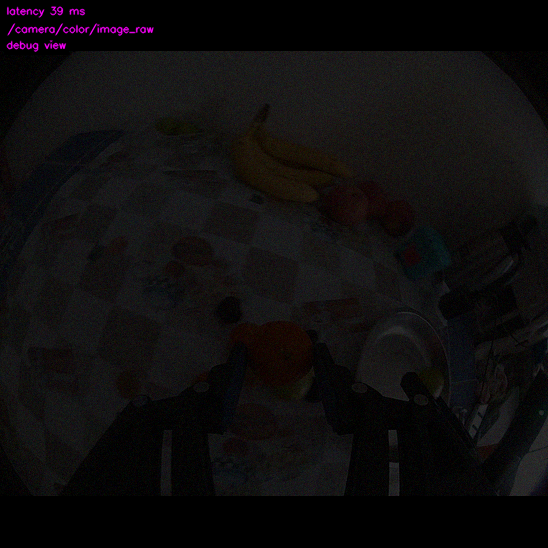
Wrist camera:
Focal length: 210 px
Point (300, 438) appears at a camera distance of one hundred eighty-seven millimetres.
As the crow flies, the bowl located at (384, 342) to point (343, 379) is two hundred twenty-six millimetres.
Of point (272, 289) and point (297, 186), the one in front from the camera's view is point (272, 289).
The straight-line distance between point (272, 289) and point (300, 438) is one hundred seventy-four millimetres.
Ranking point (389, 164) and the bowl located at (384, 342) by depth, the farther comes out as point (389, 164).
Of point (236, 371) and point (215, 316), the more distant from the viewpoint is point (215, 316).
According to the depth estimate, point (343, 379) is eighty-three millimetres from the camera.
